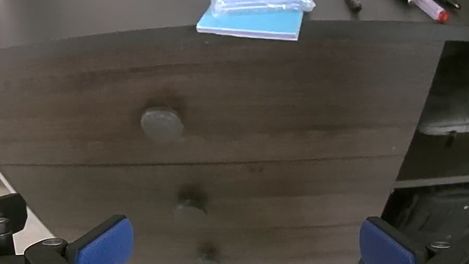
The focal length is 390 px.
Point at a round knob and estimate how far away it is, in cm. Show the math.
Position in the image: (160, 125)
Edges: (140, 124), (183, 124)
Apparent span = 183 - 140 = 43 px
True span ≈ 4.5 cm
Depth = focal length * true span / apparent span = 390 * 4.5 / 43 = 40.8 cm
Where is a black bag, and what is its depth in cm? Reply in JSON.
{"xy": [439, 212], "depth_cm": 59.1}
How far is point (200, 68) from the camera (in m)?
0.346
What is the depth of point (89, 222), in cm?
58.6
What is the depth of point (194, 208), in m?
0.517
